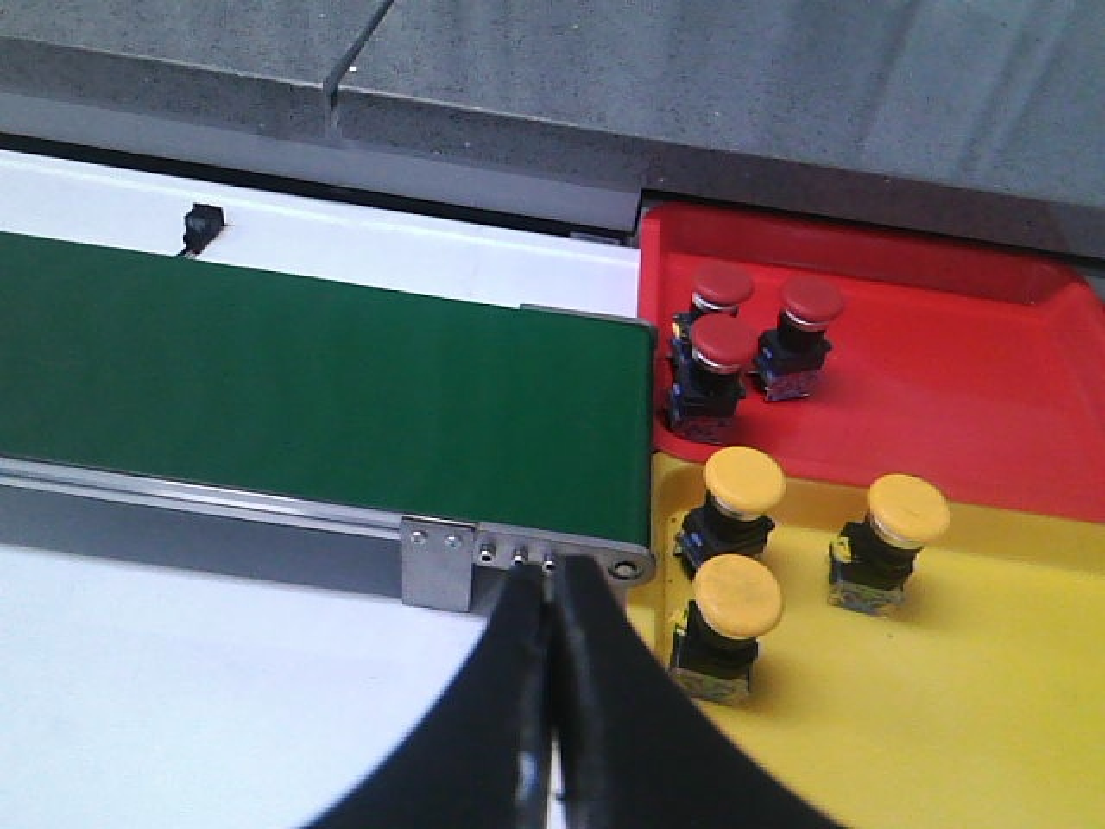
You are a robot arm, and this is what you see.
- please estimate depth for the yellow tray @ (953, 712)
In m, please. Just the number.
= 0.402
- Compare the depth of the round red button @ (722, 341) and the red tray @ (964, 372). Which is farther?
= red tray
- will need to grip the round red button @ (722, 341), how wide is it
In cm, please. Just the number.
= 3.5
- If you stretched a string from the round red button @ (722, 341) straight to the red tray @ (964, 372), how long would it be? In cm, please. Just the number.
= 22.0
